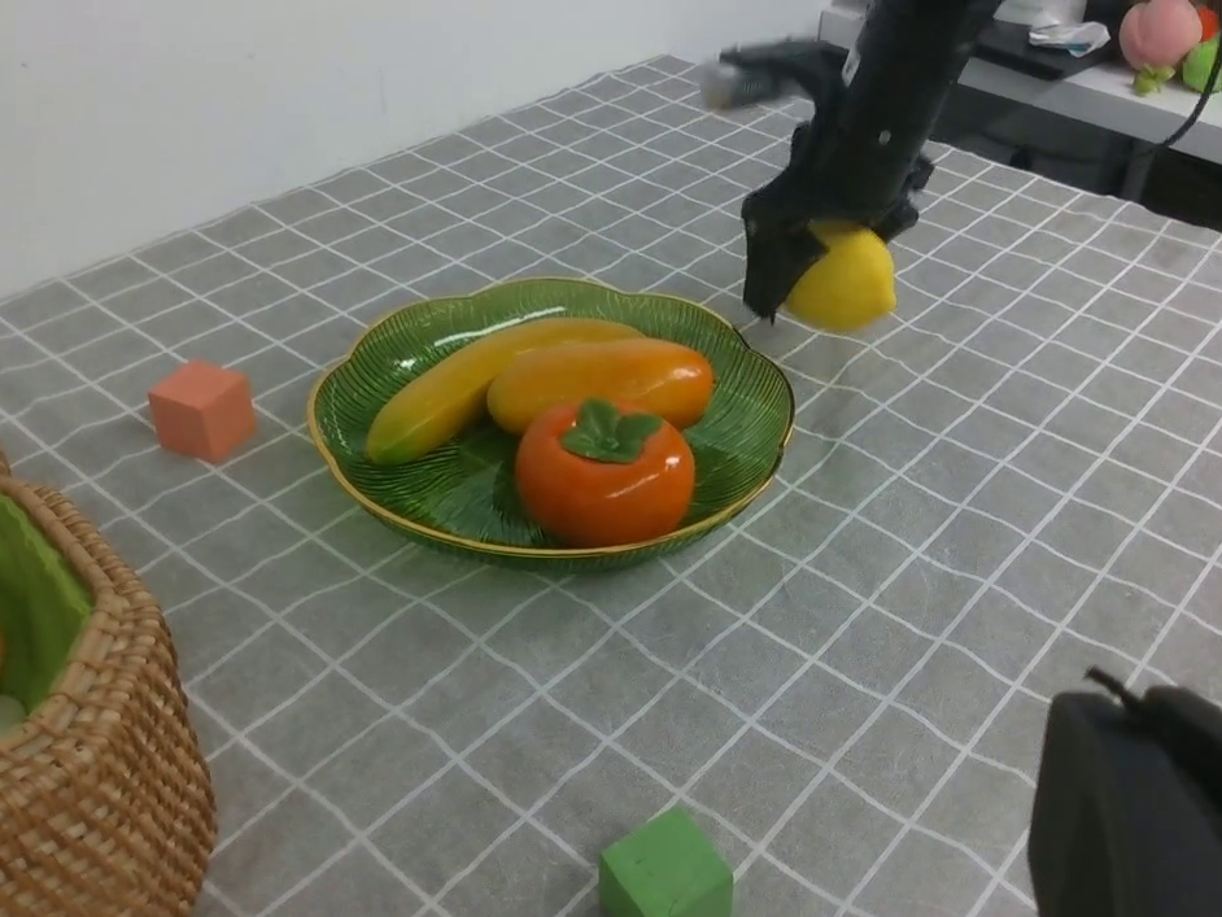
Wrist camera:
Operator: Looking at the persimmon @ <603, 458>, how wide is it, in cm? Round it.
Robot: approx. 8 centimetres
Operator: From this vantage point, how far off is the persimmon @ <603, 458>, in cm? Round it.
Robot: approx. 54 centimetres
